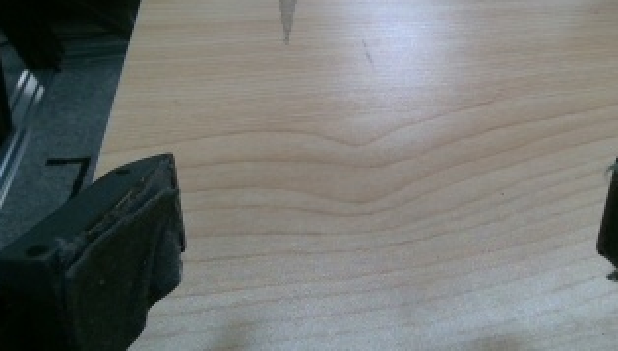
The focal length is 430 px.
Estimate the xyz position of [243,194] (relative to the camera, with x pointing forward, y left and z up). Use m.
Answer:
(0.143, 0.021, -0.006)

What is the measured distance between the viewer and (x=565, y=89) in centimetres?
16.6

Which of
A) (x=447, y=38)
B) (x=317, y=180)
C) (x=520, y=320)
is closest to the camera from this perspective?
(x=520, y=320)

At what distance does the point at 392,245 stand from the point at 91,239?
0.280 ft

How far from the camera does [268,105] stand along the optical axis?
0.168m

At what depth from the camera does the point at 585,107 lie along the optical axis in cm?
15.9

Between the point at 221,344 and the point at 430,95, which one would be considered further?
the point at 430,95

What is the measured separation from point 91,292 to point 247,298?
0.198 ft

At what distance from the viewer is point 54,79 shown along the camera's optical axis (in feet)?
4.947

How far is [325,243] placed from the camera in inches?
5.10

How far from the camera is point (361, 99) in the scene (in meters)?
0.168

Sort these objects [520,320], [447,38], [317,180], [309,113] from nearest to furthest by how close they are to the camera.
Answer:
[520,320], [317,180], [309,113], [447,38]

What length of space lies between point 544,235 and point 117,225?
117 mm

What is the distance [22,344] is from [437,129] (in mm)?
134

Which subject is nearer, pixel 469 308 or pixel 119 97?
pixel 469 308

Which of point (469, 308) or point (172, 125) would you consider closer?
point (469, 308)

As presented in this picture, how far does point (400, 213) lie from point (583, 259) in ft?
0.183

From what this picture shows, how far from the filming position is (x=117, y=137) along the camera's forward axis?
0.163 m

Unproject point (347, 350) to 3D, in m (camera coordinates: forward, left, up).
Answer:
(0.110, -0.010, -0.045)

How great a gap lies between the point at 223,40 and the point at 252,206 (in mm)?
94

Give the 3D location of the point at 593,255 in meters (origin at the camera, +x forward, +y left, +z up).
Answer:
(0.121, -0.085, -0.024)

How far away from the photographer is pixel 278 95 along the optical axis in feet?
0.564

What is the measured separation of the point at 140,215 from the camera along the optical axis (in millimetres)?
75
